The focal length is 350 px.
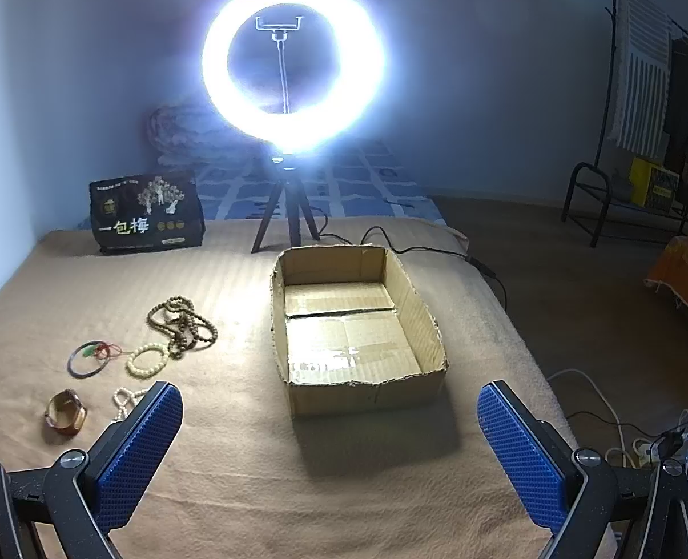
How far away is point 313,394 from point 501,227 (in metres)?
1.570

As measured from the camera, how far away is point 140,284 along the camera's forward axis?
532 mm

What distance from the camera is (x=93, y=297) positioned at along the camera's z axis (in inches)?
19.37

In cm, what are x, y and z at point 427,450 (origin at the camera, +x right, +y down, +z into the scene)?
(8.5, 17.1, 31.5)

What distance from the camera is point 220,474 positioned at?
28.1 cm

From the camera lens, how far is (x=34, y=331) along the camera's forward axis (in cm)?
40.0

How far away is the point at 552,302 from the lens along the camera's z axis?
1097 mm

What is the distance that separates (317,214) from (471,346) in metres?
0.498

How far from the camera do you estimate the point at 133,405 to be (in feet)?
1.086

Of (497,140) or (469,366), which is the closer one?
(469,366)

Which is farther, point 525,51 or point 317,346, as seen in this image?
point 525,51

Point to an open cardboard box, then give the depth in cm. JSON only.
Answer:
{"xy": [366, 396], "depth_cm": 32.2}

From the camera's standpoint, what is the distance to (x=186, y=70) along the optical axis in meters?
1.224

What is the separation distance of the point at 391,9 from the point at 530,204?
1381 millimetres

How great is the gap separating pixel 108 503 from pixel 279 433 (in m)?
0.292

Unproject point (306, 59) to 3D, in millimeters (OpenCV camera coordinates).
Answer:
(-52, -327, 445)

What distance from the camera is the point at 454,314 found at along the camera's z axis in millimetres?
503

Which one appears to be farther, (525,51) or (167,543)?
(525,51)
